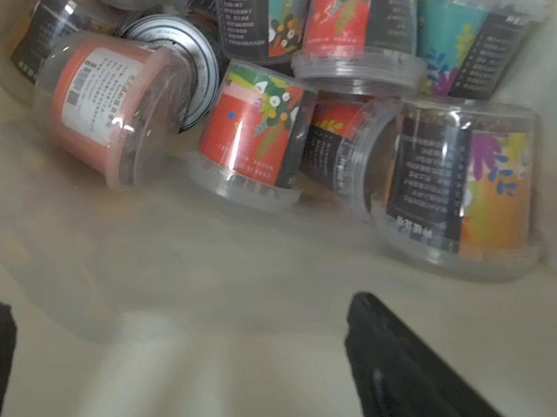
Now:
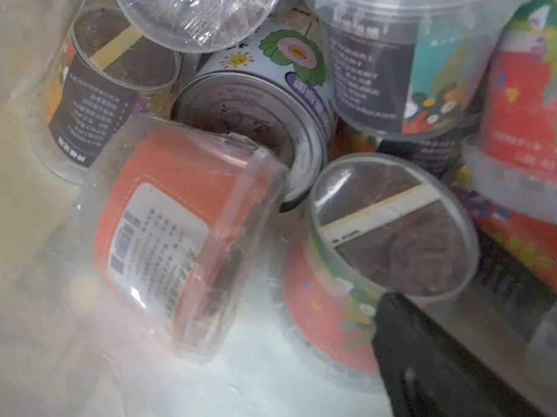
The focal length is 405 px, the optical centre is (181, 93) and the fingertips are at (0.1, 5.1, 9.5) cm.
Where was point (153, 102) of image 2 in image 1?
[101, 31]
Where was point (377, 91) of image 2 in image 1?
[252, 23]
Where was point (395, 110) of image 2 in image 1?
[263, 36]
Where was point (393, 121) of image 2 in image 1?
[263, 47]
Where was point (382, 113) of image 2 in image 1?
[256, 42]
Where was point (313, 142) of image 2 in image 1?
[211, 69]
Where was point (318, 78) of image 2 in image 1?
[215, 37]
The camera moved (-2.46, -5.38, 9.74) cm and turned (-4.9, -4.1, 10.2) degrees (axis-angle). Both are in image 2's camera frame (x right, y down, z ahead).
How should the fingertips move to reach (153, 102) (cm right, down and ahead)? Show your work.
In image 1: (101, 31)
Lens distortion: small, but non-square pixels can throw off triangulation
Estimated depth ≈ 18.8 cm
Right of the camera = (x - centre x) · depth / focal length = (153 - 181) · 18.8 / 405 = -1.3 cm
Down from the camera = (y - centre y) · depth / focal length = (102 - 93) · 18.8 / 405 = 0.4 cm
From the fingertips = (right, down, depth) - fingertips = (-1.3, 0.4, 18.8) - (0.1, 5.1, 9.5) = (-1.4, -4.7, 9.3) cm
If I closed now, would that point be between the fingertips? no
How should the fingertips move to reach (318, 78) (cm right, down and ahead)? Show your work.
In image 1: (215, 37)
Lens distortion: small
Corrected for the turn = (215, 37) rotated by (4.9, 4.1, -10.2) degrees = (231, -7)
Shift in x = 231 - 318 = -87 px
Pixels from centre = 231 - 181 = 50 px
Depth = (focal length · move right - pixels from centre · move ahead) / shift = (405 · (-2.46) - 50 · 9.74) / (-87) = (-996.3 - 487) / (-87) = -1483.3 / (-87) = 17.0 cm
Right of the camera = (x - centre x) · depth / focal length = (318 - 181) · 17.0 / 405 = 5.8 cm
Down from the camera = (y - centre y) · depth / focal length = (78 - 93) · 17.0 / 405 = -0.6 cm
From the fingertips = (right, down, depth) - fingertips = (5.8, -0.6, 17.0) - (0.1, 5.1, 9.5) = (5.7, -5.7, 7.5) cm
If I closed now, would that point be between the fingertips? no
